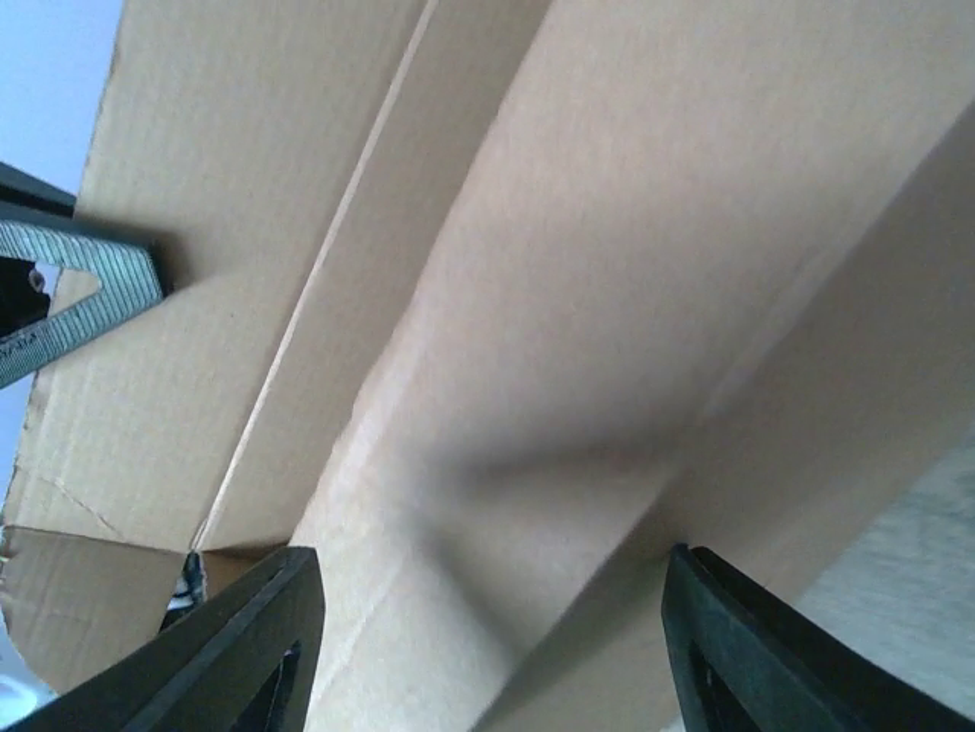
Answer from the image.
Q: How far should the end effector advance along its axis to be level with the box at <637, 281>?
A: 0.7in
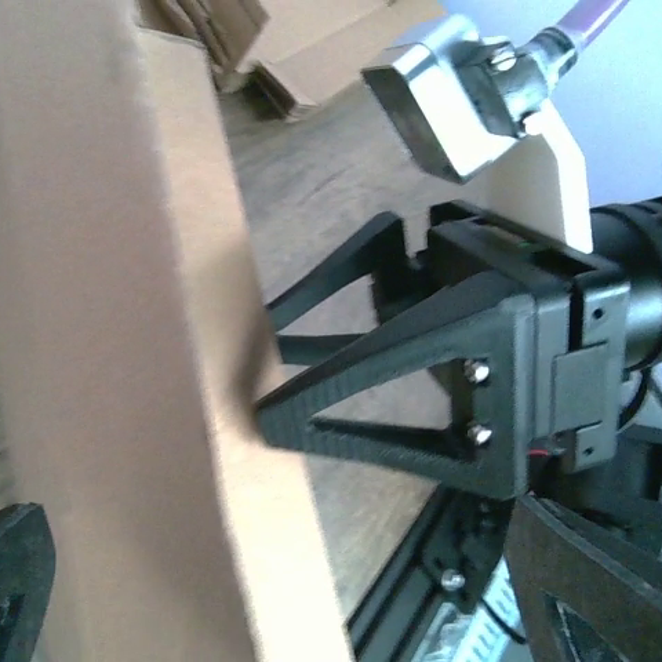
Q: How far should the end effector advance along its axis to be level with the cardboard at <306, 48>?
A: 17.1in
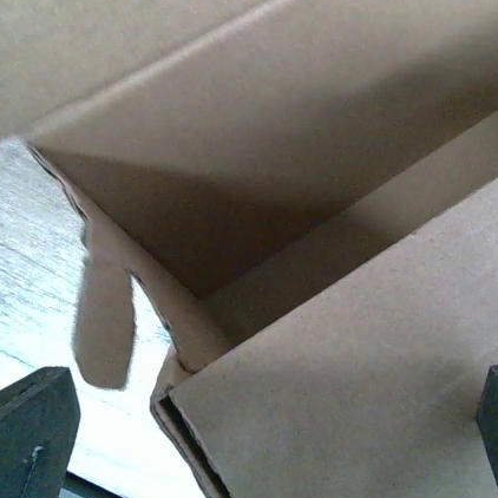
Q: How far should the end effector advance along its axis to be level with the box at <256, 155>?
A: 4.0in
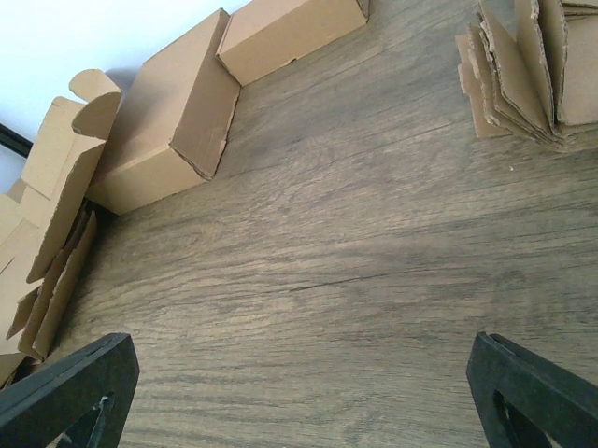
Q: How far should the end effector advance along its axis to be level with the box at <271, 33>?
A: 15.7in
